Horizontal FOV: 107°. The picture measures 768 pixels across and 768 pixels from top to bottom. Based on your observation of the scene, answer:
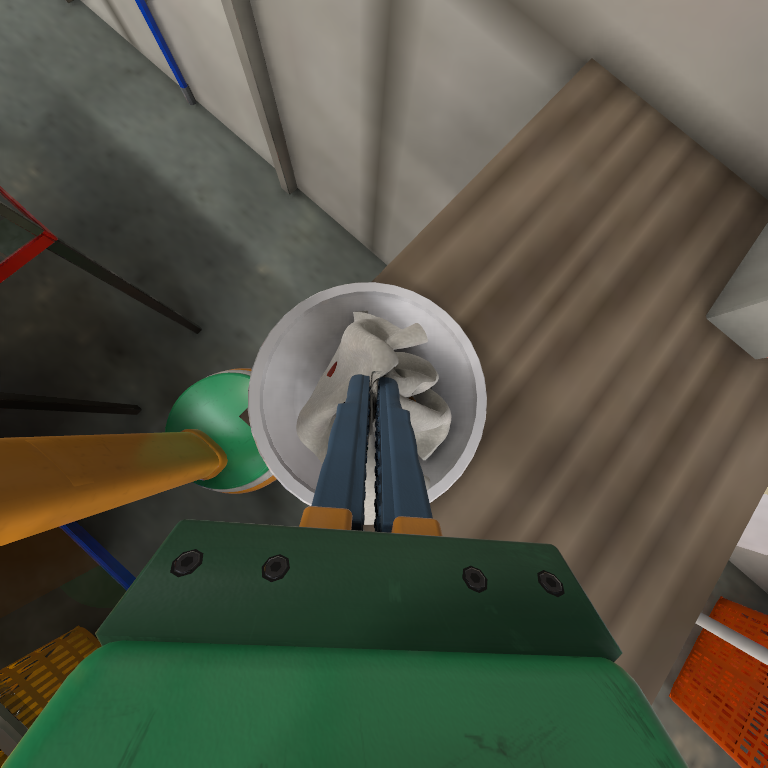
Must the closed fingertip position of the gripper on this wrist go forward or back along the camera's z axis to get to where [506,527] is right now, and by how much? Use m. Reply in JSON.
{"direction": "forward", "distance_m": 0.111}

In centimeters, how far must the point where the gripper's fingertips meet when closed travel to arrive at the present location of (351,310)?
13.9

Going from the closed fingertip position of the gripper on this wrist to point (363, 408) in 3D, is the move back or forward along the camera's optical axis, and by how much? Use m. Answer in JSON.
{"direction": "back", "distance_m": 0.040}

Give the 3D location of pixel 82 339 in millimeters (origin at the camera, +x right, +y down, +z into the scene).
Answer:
(-1112, -164, 1031)

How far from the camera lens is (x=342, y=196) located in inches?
40.36

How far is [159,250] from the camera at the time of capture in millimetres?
1106

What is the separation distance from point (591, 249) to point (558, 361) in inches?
5.91

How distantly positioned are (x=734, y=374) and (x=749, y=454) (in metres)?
0.092

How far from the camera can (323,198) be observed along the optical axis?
1.124m

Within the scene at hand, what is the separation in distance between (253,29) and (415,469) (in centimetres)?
117.0

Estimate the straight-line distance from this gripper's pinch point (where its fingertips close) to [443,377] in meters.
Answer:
0.139

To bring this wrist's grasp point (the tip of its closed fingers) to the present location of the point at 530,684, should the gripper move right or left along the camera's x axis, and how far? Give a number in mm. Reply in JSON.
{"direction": "right", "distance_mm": 27}

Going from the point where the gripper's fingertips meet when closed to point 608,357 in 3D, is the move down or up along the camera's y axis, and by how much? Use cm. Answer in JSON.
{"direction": "up", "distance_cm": 3.3}

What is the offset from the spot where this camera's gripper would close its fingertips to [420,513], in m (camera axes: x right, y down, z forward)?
(0.017, 0.033, -0.091)

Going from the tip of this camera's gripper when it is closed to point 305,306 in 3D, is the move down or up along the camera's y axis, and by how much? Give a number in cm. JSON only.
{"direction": "up", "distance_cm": 7.6}

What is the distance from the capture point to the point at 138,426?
39.54 inches

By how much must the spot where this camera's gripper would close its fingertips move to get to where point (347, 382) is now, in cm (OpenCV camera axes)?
(-1.7, -0.4, 1.4)

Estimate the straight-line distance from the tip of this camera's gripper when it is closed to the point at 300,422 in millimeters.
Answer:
74

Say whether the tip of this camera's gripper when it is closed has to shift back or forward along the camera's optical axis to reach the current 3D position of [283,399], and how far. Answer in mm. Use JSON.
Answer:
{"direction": "forward", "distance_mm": 98}

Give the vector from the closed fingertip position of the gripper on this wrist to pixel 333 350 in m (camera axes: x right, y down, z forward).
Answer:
(-0.045, -0.037, 0.119)
